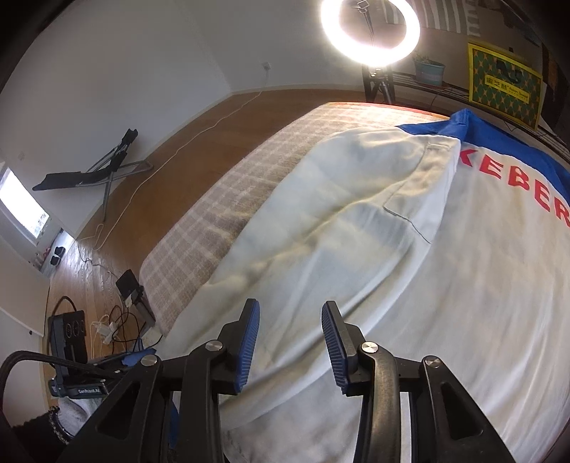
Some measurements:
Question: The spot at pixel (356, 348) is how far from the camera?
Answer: 79 mm

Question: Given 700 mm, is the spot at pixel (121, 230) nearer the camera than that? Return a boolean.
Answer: False

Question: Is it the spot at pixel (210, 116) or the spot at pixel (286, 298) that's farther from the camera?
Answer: The spot at pixel (210, 116)

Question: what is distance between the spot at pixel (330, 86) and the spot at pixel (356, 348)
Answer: 1861 mm

